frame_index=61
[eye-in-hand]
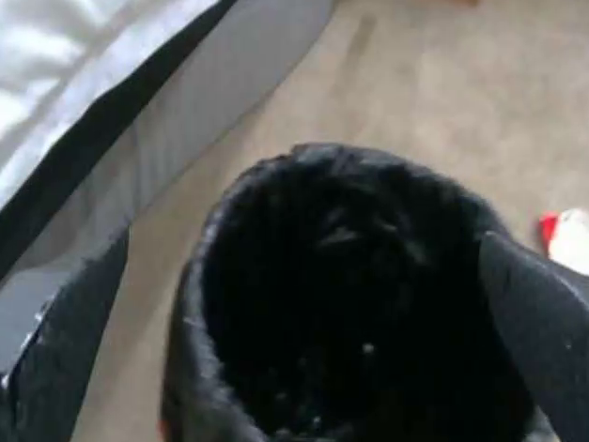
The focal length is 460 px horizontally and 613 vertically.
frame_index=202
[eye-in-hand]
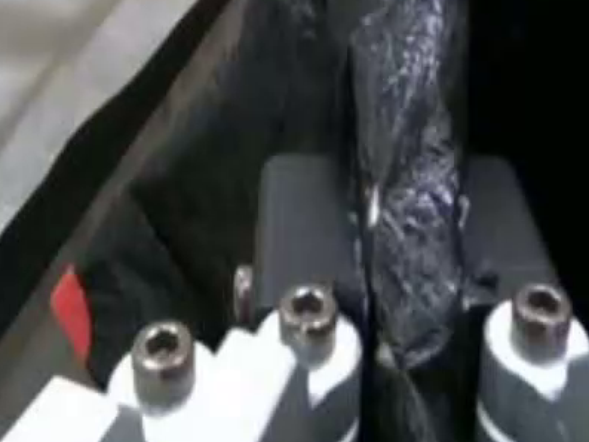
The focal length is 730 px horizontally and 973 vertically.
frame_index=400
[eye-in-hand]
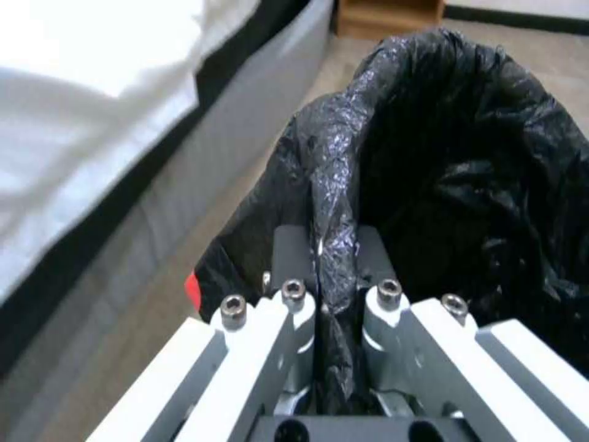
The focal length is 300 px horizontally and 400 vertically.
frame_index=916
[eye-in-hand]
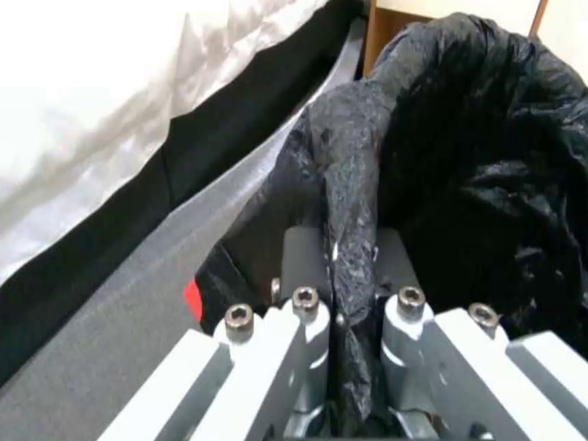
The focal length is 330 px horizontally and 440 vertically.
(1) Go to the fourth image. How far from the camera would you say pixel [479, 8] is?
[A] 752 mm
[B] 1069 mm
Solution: A
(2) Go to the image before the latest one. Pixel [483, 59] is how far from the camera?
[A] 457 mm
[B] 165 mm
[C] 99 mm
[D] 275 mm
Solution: B
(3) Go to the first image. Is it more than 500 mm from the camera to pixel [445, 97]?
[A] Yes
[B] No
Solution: A
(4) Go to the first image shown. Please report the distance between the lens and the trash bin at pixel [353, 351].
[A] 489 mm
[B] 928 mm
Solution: A
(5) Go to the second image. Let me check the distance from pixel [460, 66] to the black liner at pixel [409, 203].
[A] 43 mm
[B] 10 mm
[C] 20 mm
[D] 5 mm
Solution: C
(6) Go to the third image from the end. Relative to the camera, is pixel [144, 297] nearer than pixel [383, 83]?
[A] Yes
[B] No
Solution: B
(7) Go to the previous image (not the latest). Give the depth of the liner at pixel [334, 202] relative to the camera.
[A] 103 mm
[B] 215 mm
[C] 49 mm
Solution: A
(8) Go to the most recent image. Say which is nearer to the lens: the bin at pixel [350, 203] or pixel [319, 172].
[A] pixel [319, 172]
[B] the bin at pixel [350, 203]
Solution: B
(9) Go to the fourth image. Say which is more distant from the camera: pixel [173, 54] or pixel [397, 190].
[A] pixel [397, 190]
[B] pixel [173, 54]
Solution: B
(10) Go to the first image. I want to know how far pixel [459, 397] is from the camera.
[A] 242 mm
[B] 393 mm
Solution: B
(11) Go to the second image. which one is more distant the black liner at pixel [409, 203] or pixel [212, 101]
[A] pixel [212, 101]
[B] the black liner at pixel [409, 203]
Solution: A
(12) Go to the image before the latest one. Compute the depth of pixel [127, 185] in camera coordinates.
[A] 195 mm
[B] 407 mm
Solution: B
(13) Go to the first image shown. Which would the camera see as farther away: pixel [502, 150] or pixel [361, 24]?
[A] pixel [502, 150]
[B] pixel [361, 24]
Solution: B
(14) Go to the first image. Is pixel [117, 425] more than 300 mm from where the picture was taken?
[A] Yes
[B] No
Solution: A
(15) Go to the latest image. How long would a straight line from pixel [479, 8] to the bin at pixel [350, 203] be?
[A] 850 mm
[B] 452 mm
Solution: A
